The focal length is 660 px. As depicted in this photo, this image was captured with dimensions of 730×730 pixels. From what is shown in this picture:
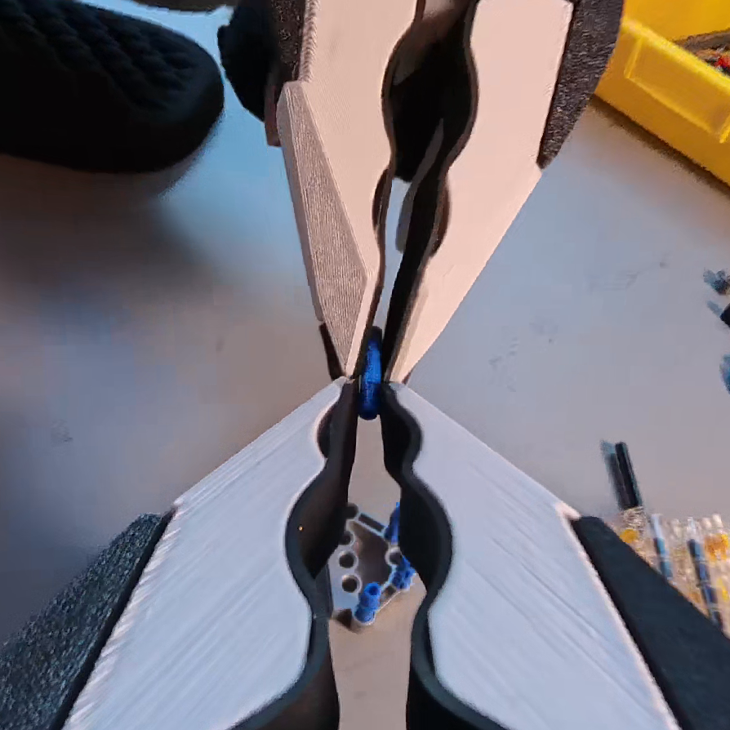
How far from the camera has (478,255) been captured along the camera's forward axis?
0.534 feet

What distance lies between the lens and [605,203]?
1.279ft

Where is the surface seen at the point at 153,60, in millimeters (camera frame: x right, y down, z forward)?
(-107, -148, 363)

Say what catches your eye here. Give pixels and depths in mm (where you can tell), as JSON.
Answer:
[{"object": "table", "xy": [102, 320], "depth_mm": 263}, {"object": "black padded armrest", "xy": [9, 73], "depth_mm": 332}, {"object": "grey plate", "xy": [361, 570]}]

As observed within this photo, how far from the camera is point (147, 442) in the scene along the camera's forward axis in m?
0.23

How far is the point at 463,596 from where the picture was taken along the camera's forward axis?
79 millimetres

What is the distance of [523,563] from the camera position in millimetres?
85

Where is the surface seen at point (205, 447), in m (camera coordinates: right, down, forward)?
(-0.056, 0.032, 0.229)

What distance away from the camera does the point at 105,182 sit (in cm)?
32.4

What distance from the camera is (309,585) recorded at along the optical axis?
0.08 meters

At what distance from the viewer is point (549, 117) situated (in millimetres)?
169
